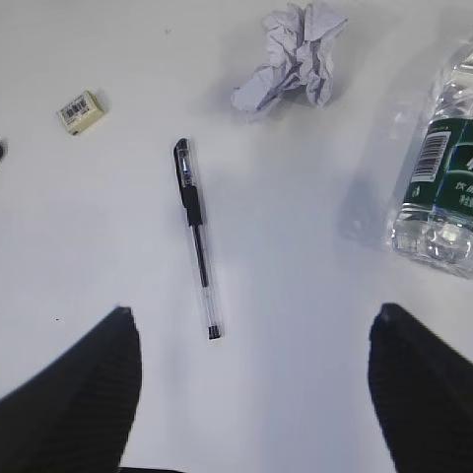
[request] How much is the width of the small eraser?
[reply] About 23 millimeters
[request] How long is the small eraser?
[reply] About 33 millimeters
[request] I'd like to know which is nearer the camera: the crumpled paper ball or the small eraser.
[reply] The crumpled paper ball
